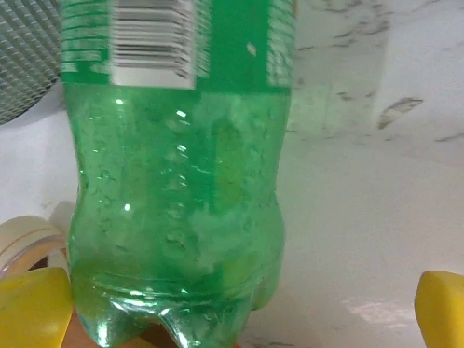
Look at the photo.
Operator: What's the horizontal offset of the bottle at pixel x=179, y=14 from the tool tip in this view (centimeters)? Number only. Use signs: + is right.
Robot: -1.3
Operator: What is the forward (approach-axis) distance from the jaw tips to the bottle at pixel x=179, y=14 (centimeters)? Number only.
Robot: 0.6
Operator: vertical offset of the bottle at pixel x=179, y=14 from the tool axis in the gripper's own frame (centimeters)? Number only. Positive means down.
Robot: -6.5
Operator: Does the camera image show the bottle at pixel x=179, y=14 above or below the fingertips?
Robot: above
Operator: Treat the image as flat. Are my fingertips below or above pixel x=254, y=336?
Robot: above
